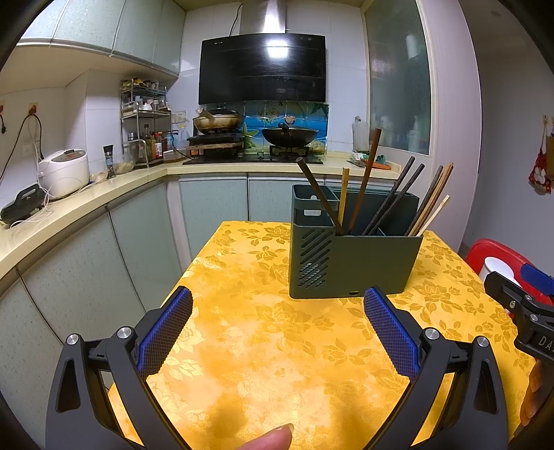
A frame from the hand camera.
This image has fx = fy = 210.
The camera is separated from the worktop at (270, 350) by 23.5 cm.
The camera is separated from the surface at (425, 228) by 27.4 cm.
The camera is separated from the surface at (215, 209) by 104.6 cm.
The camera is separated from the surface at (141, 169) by 101.7 cm.
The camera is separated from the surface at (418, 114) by 67.8 cm.
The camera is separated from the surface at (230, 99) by 118.1 cm.
